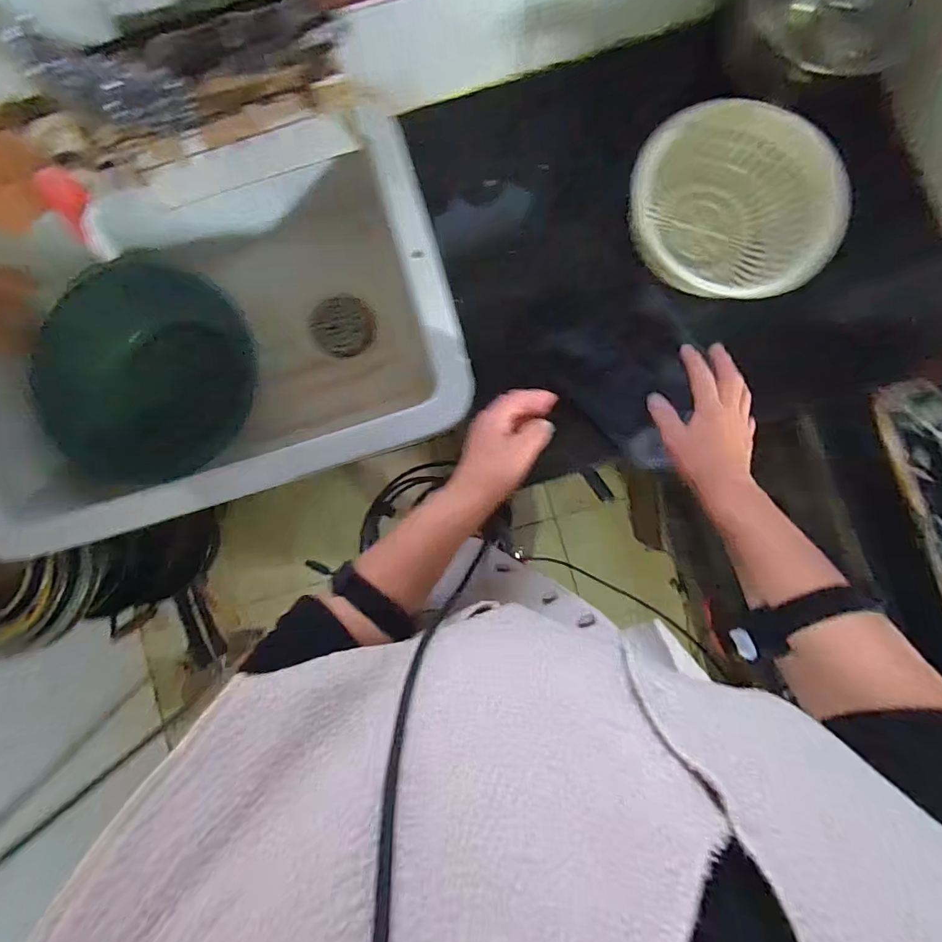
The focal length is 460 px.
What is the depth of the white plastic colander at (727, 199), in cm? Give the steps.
Edge pixels: (630, 199), (852, 199)
Real span: about 25.7 cm
Span in pixels = 852 - 630 = 222 px
Depth = focal length * real span / span in pixels = 460 * 25.7 / 222 = 53.3 cm
